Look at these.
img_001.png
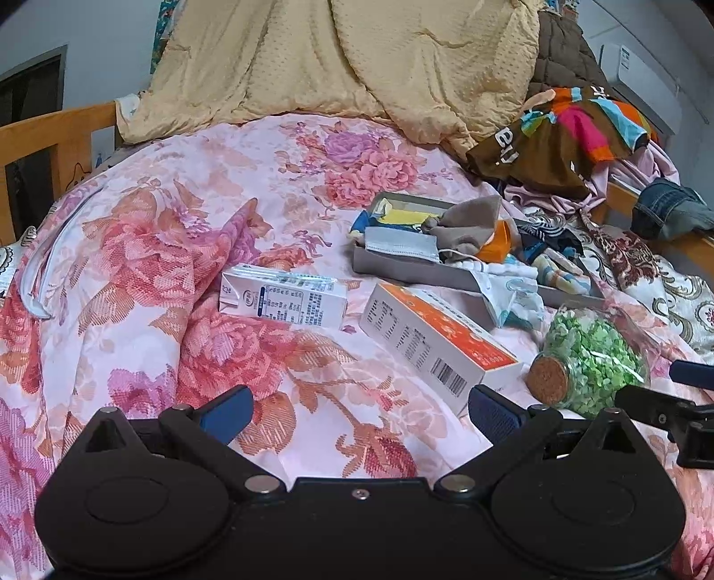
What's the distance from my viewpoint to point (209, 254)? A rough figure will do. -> ~27 centimetres
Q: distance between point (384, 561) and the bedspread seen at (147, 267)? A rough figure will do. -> ~21 centimetres
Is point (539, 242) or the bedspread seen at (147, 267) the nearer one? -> the bedspread seen at (147, 267)
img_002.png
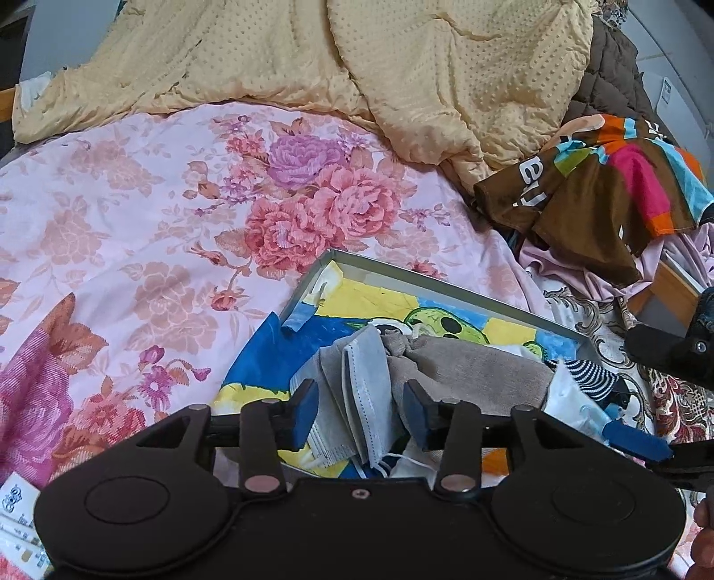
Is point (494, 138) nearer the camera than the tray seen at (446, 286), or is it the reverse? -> the tray seen at (446, 286)
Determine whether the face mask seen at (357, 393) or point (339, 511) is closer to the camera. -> point (339, 511)
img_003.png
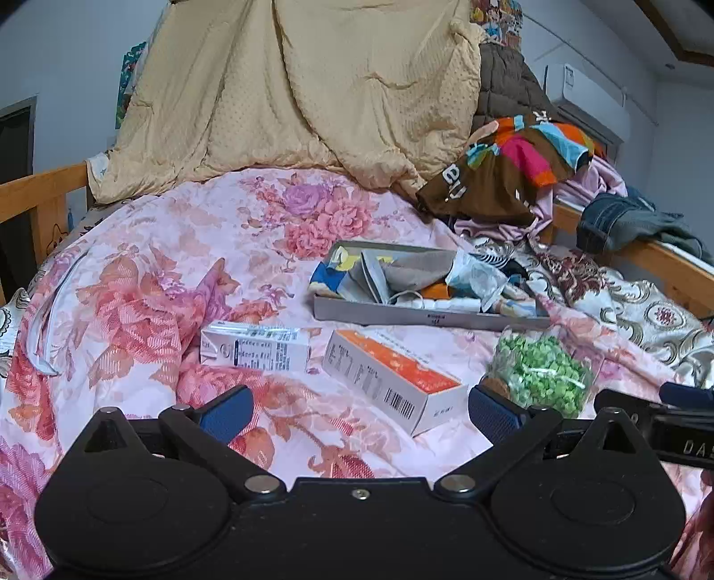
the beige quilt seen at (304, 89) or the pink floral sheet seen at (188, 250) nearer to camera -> the pink floral sheet
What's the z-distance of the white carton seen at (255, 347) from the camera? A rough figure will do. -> ~31 centimetres
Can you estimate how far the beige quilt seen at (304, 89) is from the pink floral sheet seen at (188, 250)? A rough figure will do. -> ~74 centimetres
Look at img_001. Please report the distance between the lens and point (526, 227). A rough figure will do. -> ~45 centimetres
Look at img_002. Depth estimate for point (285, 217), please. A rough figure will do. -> ~43 centimetres
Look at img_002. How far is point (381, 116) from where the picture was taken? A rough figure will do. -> ~52 centimetres
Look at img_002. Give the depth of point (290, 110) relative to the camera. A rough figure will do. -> ~51 centimetres
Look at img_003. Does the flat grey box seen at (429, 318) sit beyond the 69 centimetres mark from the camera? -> no
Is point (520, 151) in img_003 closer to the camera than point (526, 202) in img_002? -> no
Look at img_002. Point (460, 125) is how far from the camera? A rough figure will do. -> ~53 centimetres
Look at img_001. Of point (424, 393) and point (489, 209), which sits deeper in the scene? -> point (489, 209)
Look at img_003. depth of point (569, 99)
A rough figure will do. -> ~125 centimetres
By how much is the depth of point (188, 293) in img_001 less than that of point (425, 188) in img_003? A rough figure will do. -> 62 centimetres
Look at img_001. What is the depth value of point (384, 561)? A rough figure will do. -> ~4 centimetres
